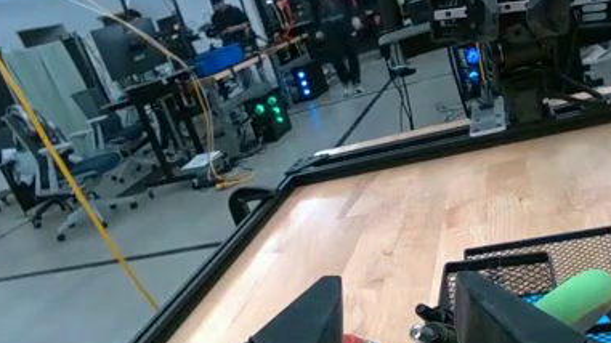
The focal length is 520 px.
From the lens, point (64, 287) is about 3283 mm away.
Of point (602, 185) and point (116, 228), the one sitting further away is point (116, 228).
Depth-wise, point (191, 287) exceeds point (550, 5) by 74 mm.
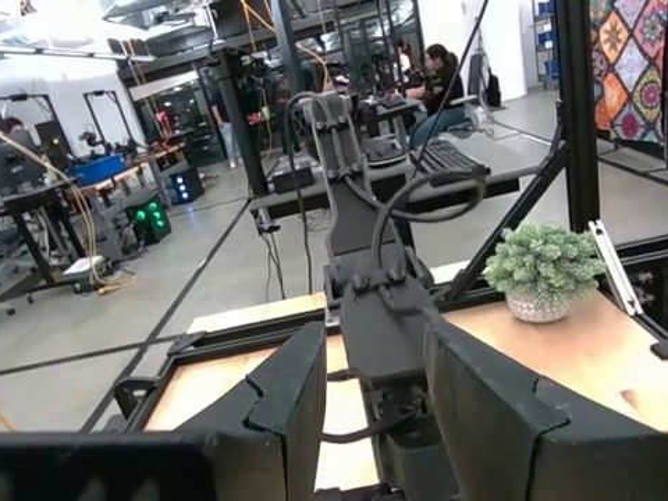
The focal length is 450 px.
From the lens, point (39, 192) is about 3818 mm away.
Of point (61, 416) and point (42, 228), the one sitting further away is point (42, 228).
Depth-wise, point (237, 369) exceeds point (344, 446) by 212 mm.
